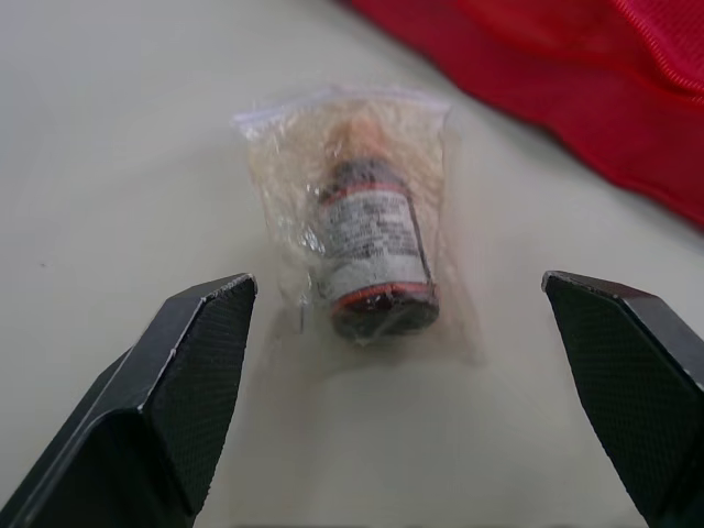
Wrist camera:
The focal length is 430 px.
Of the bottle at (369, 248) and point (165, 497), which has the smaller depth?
Going with point (165, 497).
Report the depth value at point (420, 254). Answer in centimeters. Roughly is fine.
Maybe 11 cm.
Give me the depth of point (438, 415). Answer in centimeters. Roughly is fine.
Close to 10 cm.
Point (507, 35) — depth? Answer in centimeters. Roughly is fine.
Looks like 16 cm.
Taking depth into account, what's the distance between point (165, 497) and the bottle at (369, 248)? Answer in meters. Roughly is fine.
Roughly 0.06 m.
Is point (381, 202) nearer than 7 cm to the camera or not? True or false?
False
